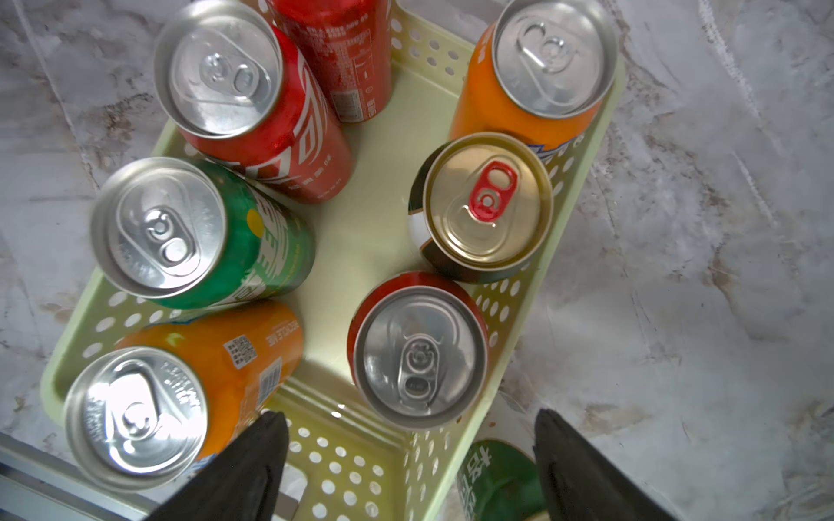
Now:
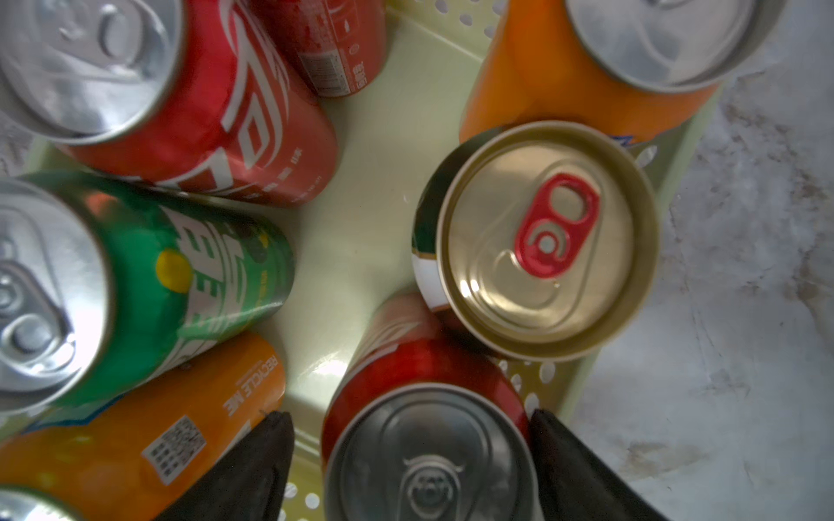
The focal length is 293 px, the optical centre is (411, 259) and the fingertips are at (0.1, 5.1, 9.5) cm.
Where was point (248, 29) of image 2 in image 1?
[310, 78]
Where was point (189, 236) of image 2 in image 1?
[261, 205]
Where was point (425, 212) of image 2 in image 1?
[415, 189]
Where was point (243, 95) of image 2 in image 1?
[305, 117]
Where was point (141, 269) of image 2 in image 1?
[239, 218]
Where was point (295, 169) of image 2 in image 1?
[325, 169]
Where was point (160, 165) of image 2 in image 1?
[250, 156]
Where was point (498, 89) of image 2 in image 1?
[466, 116]
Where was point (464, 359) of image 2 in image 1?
[441, 279]
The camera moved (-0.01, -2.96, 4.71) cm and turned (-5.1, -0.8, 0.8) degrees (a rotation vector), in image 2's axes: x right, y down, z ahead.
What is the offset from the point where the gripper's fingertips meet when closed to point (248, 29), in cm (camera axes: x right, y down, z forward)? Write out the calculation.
Same point in image 1: (310, 78)
Lens distortion: small
With the camera's turn undone = (310, 78) rotated by (5.1, 0.8, -0.8) degrees = (306, 42)
Disparity in x = 306 - 248 = 58 px
Pixels from centre = 306 - 411 = -105 px
Depth = (focal length · move right - pixels from centre · move ahead) / disparity = (293 · (-0.01) - (-105) · 4.71) / 58 = (-2.93 - (-494.55)) / 58 = 491.62 / 58 = 8.5 cm
Right of the camera ≈ -4.7 cm
Down from the camera ≈ -6.2 cm
From the fingertips = (right, down, depth) - fingertips = (-4.7, -6.2, 8.5) - (0.1, 5.1, 9.5) = (-4.8, -11.3, -1.0) cm
Between the fingers? no
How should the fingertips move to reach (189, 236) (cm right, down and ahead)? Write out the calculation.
Same point in image 1: (261, 205)
Lens distortion: small
With the camera's turn undone = (261, 205) rotated by (5.1, 0.8, -0.8) degrees = (262, 180)
Disparity in x = 262 - 189 = 73 px
Pixels from centre = 262 - 411 = -149 px
Depth = (focal length · move right - pixels from centre · move ahead) / disparity = (293 · (-0.01) - (-149) · 4.71) / 73 = (-2.93 - (-701.79)) / 73 = 698.86 / 73 = 9.6 cm
Right of the camera = (x - centre x) · depth / focal length = (189 - 411) · 9.6 / 293 = -7.3 cm
Down from the camera = (y - centre y) · depth / focal length = (236 - 259) · 9.6 / 293 = -0.8 cm
From the fingertips = (right, down, depth) - fingertips = (-7.3, -0.8, 9.6) - (0.1, 5.1, 9.5) = (-7.4, -5.9, 0.1) cm
Between the fingers? no
